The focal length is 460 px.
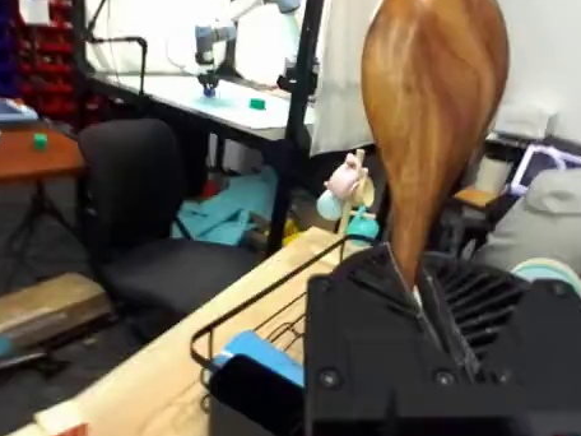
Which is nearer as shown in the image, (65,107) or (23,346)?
(23,346)

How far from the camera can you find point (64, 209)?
2778mm

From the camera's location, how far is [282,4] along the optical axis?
7.091 feet

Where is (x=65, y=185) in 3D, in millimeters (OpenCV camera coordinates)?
(-1490, -215, 3103)

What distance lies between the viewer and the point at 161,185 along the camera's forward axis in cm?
155.9

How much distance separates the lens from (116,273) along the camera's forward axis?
1475mm

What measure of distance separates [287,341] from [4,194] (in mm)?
2860

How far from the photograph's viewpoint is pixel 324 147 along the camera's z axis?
1736 mm

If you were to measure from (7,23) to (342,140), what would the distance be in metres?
2.589

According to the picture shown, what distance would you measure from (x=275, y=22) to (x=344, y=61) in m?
1.035

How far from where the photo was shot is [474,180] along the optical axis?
210.3 cm

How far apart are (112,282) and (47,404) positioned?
47.7cm

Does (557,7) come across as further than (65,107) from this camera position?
No

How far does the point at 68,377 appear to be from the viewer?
1.632 m

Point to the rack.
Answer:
(228, 329)

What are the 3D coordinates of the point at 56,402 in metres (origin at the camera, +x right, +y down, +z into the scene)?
(-0.765, 0.603, 1.528)

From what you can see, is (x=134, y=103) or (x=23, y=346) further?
(x=134, y=103)

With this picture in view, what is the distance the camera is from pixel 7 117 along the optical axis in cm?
159.1
